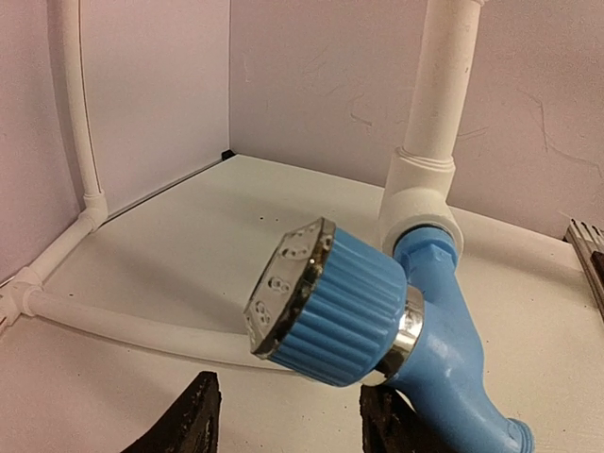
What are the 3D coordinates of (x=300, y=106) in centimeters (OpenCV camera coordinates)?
(1.3, -22.5, 60.5)

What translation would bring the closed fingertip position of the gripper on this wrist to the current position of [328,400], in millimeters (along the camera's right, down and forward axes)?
(27, 88, 128)

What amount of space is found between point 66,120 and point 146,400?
1.244ft

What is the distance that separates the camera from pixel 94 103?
38.7 centimetres

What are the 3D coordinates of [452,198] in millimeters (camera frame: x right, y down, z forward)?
(288, -40, 536)

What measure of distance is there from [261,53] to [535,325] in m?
0.647

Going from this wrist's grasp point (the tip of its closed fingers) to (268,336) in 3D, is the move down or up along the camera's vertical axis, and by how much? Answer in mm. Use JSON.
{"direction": "up", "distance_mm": 27}

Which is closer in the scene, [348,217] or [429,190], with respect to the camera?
[429,190]

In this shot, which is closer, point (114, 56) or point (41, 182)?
point (41, 182)

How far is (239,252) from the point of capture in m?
0.385

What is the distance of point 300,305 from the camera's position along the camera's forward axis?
6.4cm

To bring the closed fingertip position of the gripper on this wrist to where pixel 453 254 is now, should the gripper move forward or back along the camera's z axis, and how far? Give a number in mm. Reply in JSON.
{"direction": "forward", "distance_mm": 26}

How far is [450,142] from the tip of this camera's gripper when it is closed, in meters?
0.124

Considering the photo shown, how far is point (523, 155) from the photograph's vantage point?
0.445 metres

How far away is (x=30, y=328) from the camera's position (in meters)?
0.244

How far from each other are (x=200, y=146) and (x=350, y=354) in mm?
636

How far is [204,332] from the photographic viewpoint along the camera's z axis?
0.817 ft

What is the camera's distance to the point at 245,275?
0.350 m

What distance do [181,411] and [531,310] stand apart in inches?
15.41

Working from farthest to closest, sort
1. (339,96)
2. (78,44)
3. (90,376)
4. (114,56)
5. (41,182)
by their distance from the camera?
1. (339,96)
2. (114,56)
3. (41,182)
4. (78,44)
5. (90,376)

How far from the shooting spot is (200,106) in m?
0.600

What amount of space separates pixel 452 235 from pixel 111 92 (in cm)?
48.9

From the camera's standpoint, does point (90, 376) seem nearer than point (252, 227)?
Yes

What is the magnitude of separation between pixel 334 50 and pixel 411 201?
49.2 cm

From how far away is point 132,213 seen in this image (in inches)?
17.92

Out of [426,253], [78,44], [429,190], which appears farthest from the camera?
[78,44]

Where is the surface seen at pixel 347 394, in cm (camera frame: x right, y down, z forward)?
(4.2, 13.7, 22.6)
